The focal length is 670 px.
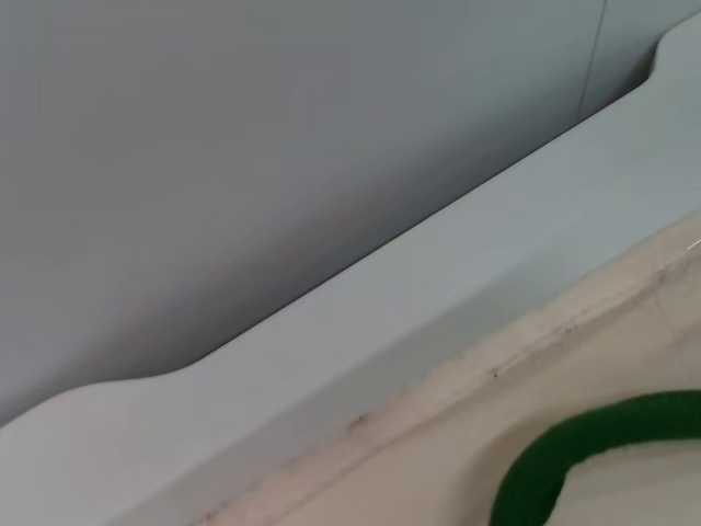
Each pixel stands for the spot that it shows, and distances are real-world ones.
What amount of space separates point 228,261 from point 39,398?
0.099 meters

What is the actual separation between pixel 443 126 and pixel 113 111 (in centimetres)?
17.2

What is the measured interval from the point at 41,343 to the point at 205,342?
82 mm

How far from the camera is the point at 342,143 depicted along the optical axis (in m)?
0.298

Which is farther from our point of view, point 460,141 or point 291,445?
point 460,141

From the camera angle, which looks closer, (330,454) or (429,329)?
(330,454)

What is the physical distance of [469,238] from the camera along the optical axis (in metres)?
0.324

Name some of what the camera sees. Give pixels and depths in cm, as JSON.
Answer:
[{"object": "green handle", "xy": [581, 438], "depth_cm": 21.6}]

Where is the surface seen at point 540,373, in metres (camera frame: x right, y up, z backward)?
(0.062, -0.034, -0.209)

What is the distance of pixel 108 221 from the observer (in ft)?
0.814

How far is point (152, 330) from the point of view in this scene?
301 millimetres

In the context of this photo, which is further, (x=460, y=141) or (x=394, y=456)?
(x=460, y=141)

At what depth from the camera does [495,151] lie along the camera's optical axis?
382mm

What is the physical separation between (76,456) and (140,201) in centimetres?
10.6

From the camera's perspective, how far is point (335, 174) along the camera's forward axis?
12.19 inches

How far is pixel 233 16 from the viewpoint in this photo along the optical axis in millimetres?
224

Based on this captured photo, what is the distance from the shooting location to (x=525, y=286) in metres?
0.307

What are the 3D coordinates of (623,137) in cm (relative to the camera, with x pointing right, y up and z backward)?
(15.0, 6.9, -35.9)
